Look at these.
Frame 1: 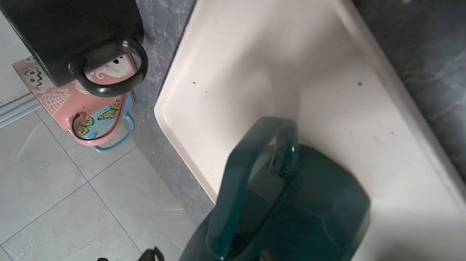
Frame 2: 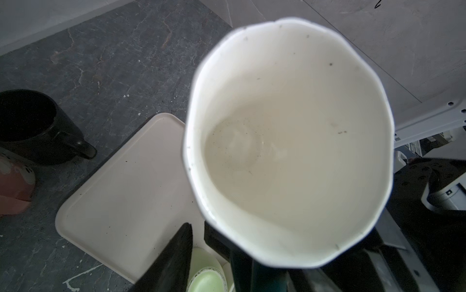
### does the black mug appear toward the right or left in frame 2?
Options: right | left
left

